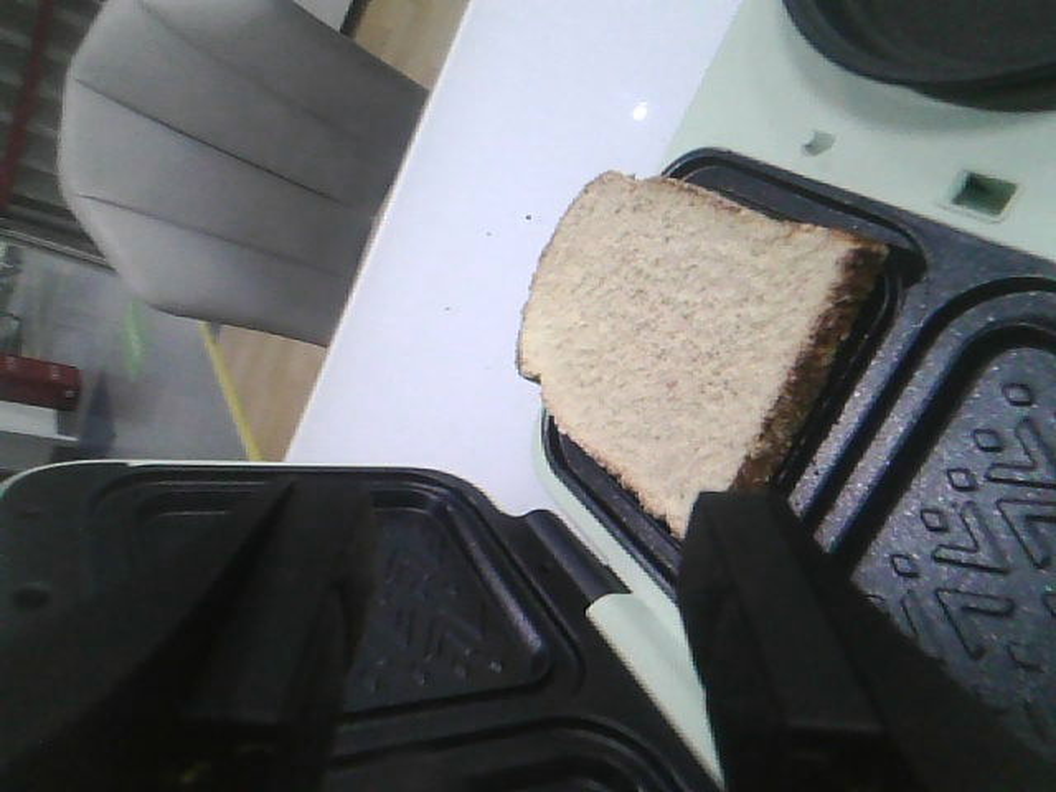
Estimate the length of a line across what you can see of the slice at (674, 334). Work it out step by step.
Physical size ≈ 10.3 cm
Edge pixels: (607, 468), (740, 206)
Size in pixels = √((740 - 607)² + (468 - 206)²) = 294 px
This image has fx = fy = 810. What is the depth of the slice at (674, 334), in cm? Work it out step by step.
Distance from the camera = focal length · physical size / size in pixels = 810 · 10.3 / 294 = 28.4 cm
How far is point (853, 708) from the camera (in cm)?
7.3
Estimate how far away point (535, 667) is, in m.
0.252
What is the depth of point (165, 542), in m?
0.244
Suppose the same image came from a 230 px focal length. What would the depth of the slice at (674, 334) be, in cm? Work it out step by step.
Distance from the camera = focal length · physical size / size in pixels = 230 · 10.3 / 294 = 8.1 cm
